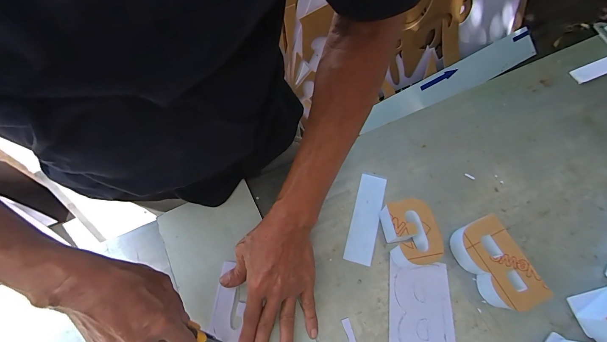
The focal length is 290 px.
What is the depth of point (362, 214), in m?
0.421
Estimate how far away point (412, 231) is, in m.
0.366
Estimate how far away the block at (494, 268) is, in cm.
37.3
